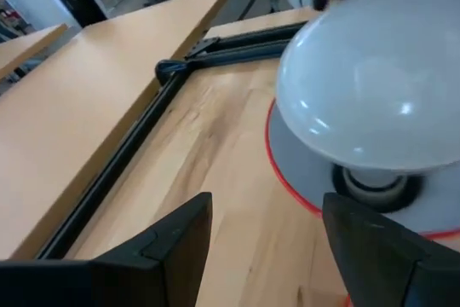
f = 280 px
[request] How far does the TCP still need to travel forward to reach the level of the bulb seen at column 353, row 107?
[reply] 1.4 cm.
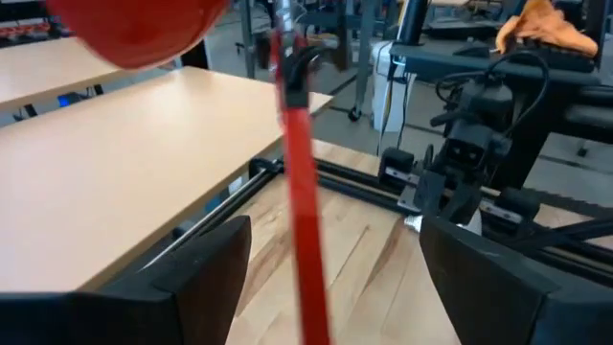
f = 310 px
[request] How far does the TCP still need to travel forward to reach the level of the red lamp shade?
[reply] 4.5 cm.
